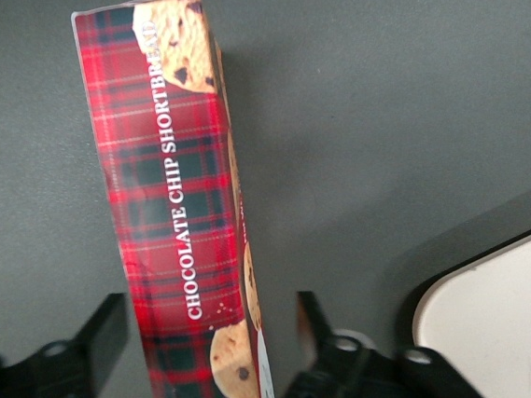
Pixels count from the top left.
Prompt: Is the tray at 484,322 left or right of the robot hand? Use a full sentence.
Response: To grasp the tray at 484,322, the jaws have to slide right.

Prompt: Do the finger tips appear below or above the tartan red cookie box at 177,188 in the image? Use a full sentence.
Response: In the image, the finger tips are below the tartan red cookie box at 177,188.

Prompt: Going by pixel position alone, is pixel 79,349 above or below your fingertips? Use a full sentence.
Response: Pixel 79,349 appears below the fingertips in the image.

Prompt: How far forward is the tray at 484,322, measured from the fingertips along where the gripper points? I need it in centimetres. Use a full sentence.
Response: Projected onto the approach axis, the distance from the fingertips to the tray at 484,322 comes to 3.5 centimetres.

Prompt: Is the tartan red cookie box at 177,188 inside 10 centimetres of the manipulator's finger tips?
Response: yep

